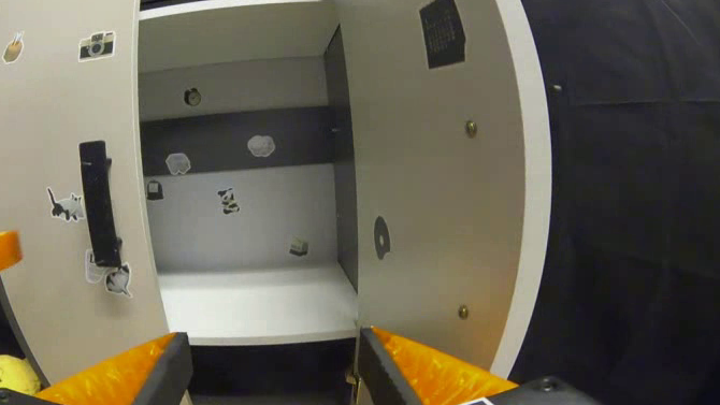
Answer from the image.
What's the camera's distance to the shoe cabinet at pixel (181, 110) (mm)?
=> Approx. 479 mm.
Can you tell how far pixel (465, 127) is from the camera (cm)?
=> Approx. 14.0 cm.
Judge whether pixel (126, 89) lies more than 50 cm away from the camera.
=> No.
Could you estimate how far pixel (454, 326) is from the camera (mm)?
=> Approx. 162 mm.
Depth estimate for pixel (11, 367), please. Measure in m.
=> Approx. 0.352 m.
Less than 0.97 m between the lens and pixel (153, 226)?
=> Yes.
